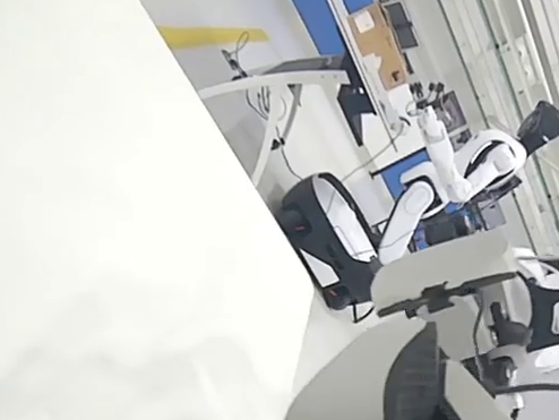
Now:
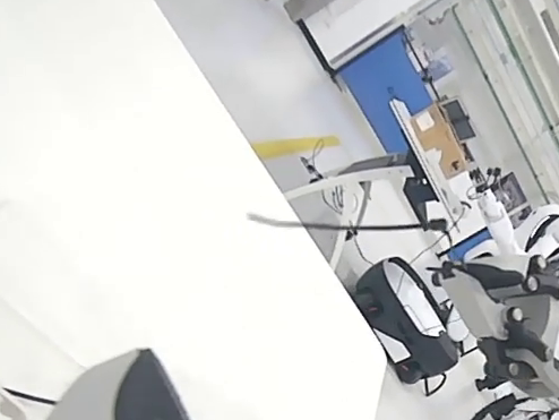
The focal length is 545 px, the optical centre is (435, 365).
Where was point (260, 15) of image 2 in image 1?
out of view
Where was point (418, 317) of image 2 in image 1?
[348, 240]
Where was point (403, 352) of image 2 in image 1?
[331, 276]
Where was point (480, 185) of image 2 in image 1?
[421, 100]
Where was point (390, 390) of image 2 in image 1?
[318, 315]
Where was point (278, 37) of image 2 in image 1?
out of view
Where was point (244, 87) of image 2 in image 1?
out of view
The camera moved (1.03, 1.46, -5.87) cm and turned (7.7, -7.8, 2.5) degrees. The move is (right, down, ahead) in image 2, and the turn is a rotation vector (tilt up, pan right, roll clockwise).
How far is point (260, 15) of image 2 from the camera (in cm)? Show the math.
Match in image 1: out of view, so can't triangulate
Depth by eye ~ 420.3 cm
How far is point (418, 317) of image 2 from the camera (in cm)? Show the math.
Match in image 1: (348, 240)
Lens distortion: small
With the camera's turn undone = (348, 240) rotated by (-7.7, 7.8, -2.5) degrees = (420, 319)
Shift in x = 420 - 418 = 2 px, too small to triangulate
Depth by eye ~ 275.5 cm
